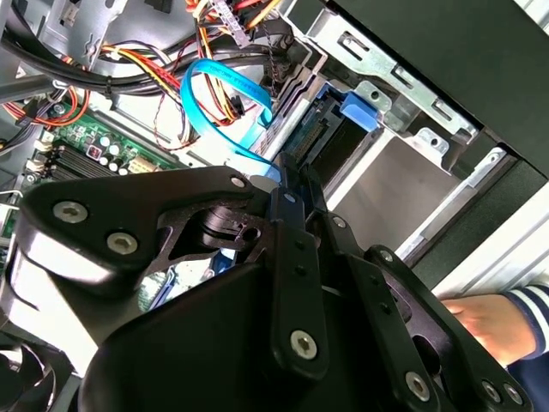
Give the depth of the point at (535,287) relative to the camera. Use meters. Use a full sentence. Along the camera's viewing axis, the point at (535,287) is 0.388 m out.
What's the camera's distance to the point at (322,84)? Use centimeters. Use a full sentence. The point at (322,84) lies at roughly 15.3 cm from the camera.
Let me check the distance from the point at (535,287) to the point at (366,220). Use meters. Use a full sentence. A string stretched from the point at (535,287) to the point at (366,220) would measure 0.291 m.
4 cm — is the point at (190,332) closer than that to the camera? No
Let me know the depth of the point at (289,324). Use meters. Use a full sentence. From where the picture was taken, the point at (289,324) is about 0.067 m away.
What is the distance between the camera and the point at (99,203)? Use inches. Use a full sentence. Measured from the camera, the point at (99,203) is 3.0 in away.
